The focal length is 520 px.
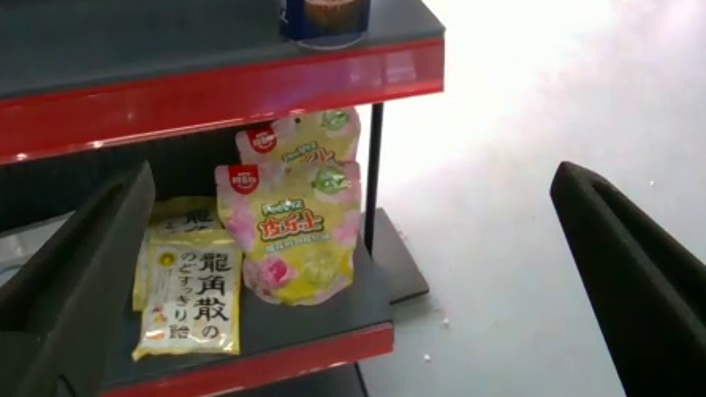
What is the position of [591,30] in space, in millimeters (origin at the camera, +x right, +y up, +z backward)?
(1056, 749, -2395)

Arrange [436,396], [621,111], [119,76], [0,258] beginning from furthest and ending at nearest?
1. [621,111]
2. [436,396]
3. [0,258]
4. [119,76]

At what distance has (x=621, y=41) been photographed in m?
2.344

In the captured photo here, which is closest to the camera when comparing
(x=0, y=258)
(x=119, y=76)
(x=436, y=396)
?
(x=119, y=76)

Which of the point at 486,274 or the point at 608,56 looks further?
the point at 608,56

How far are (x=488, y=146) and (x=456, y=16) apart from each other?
0.873 metres

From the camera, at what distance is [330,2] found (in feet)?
1.101

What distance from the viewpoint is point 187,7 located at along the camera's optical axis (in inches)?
15.75

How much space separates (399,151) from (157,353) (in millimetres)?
1280

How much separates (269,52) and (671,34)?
8.497ft

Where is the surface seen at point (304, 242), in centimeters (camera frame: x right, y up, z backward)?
(-6.1, -5.5, -64.7)

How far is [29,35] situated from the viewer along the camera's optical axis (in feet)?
1.205

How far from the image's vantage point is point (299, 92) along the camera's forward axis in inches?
14.24

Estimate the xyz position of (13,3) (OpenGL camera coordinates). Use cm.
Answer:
(-28.4, 16.3, -41.0)

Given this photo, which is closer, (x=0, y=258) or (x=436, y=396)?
(x=0, y=258)

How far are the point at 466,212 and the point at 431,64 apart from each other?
128.2cm

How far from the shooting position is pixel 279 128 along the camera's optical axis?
0.616 m

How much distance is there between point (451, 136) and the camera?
186.4 centimetres

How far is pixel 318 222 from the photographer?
2.070ft

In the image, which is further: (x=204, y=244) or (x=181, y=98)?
(x=204, y=244)

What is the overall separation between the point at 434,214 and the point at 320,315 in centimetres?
95.9

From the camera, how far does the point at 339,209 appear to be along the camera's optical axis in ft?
2.049

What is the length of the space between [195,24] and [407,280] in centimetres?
110.0
